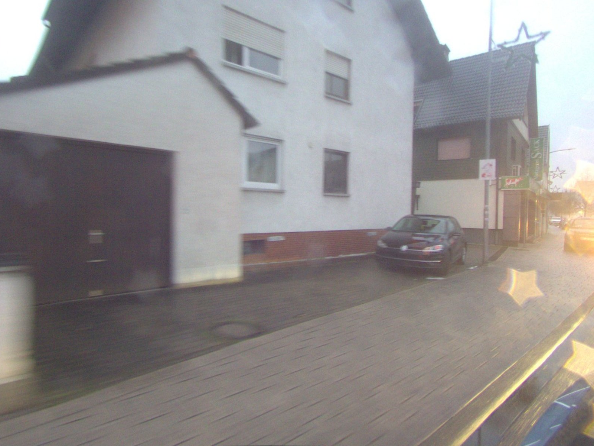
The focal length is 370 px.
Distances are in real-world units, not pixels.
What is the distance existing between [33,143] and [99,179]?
95 cm

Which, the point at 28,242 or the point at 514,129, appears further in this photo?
the point at 514,129

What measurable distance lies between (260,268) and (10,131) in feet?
18.3

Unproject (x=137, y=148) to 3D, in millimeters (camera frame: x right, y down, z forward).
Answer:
(-2573, -1148, 5766)

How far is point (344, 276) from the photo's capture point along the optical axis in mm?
8274

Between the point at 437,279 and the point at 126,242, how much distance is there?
654 centimetres

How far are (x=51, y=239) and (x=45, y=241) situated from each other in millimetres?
79

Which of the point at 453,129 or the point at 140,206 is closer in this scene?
the point at 140,206

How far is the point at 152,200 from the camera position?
6.05 m

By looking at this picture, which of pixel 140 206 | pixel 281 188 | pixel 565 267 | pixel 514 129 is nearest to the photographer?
pixel 140 206

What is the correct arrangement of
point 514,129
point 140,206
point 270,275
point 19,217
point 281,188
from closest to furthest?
point 19,217
point 140,206
point 270,275
point 281,188
point 514,129

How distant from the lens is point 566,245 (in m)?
21.2

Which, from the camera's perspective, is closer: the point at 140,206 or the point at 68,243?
the point at 68,243

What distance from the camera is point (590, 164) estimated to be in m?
34.1

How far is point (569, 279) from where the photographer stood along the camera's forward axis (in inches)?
375

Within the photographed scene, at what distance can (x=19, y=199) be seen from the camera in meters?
4.68

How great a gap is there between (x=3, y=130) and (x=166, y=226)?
2599mm

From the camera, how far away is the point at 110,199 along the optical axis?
5.50 m

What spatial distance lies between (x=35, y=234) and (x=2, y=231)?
1.25ft

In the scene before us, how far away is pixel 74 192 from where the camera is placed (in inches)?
203

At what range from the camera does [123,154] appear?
5.60 m

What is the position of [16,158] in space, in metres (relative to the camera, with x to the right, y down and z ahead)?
(-3.75, -0.82, 4.66)

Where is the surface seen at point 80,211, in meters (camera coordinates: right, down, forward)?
(-3.20, -0.17, 5.22)
